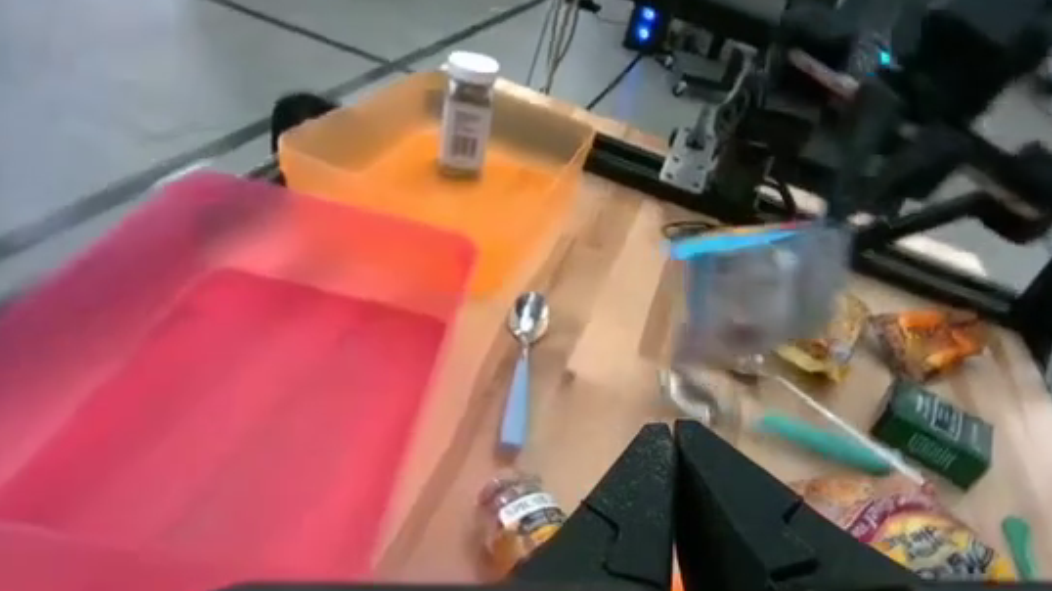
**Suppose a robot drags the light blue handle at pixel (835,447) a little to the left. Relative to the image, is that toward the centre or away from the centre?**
toward the centre

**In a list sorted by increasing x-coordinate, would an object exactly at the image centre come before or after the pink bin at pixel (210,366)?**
after

